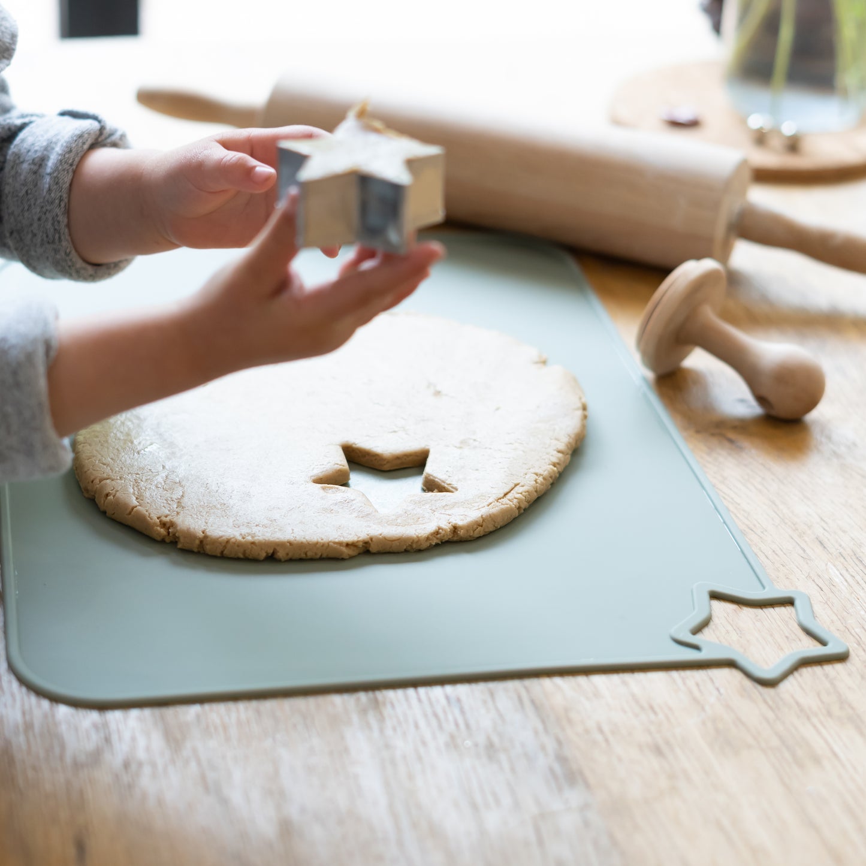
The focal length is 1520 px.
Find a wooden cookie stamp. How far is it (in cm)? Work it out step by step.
Position in the image: (743, 352)
Opposite edges: (653, 295), (817, 401)
Span in pixels = √((817 − 653)² + (401 − 295)²) = 195 px
Real span ≈ 8.1 cm
Depth = focal length × real span / span in pixels = 1520 × 8.1 / 195 = 63.1 cm
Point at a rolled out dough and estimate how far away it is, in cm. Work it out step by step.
Position in the image: (331, 418)
Opposite edges: (81, 486), (584, 407)
Span in pixels = √((584 − 81)² + (486 − 407)²) = 509 px
Real span ≈ 19.0 cm
Depth = focal length × real span / span in pixels = 1520 × 19.0 / 509 = 56.7 cm
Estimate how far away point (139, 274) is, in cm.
71.1
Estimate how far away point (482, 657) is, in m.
0.49
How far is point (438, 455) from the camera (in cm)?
56.6
